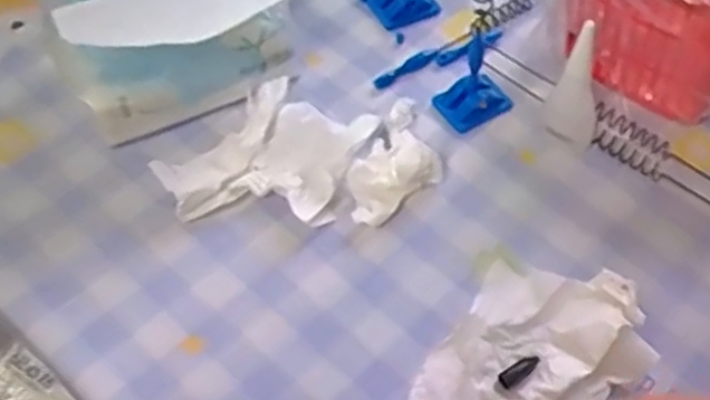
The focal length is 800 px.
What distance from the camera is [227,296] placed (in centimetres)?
46.2

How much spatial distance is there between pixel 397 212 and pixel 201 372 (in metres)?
0.145

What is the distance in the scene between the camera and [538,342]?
41.9cm

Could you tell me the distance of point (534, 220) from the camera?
0.474m

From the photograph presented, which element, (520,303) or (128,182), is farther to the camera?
(128,182)

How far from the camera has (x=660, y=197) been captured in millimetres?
477

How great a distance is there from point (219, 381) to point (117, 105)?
0.181 m

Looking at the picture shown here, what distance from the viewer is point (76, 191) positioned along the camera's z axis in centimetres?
51.5

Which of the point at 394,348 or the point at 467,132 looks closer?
the point at 394,348

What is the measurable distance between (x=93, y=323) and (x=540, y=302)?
0.803ft

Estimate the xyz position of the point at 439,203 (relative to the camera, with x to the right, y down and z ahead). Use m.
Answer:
(0.052, 0.003, 0.487)

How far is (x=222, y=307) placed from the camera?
18.03 inches

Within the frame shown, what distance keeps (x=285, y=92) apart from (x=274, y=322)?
0.155 m

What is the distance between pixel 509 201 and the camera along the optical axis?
0.483 m

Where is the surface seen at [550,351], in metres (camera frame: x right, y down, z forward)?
(0.105, 0.081, 0.415)

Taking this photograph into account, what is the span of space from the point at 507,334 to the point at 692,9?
0.205m

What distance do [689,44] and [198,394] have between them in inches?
13.34

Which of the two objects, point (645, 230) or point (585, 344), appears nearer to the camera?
point (585, 344)

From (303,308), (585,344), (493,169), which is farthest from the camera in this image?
(493,169)

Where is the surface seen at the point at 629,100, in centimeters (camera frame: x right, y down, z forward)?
(18.1, -6.6, 51.7)

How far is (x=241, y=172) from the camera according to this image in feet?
1.635

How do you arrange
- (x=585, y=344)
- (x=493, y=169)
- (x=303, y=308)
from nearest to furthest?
(x=585, y=344) < (x=303, y=308) < (x=493, y=169)

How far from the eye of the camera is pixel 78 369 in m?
0.439
